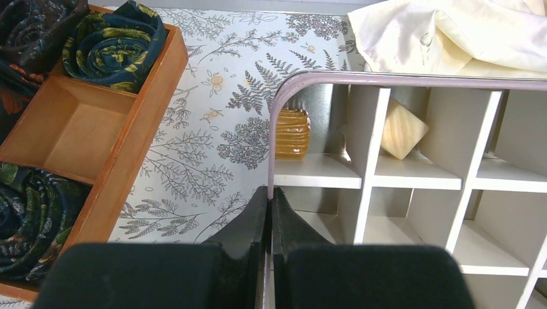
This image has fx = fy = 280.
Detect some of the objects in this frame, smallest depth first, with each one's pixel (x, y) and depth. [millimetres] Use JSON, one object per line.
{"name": "white compartment organizer", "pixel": [475, 188], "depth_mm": 125}
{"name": "brown ribbed object", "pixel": [293, 127], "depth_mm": 142}
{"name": "beige wooden block", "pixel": [402, 130], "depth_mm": 145}
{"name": "rolled dark floral cloth", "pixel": [39, 209], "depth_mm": 196}
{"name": "rolled dark floral cloth", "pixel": [18, 87], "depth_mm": 233}
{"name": "rolled dark floral cloth", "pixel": [33, 33], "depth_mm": 264}
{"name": "rolled dark floral cloth", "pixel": [119, 49], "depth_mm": 278}
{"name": "wooden compartment box", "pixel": [100, 137], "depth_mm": 280}
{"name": "cream cloth", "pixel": [483, 38], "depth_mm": 312}

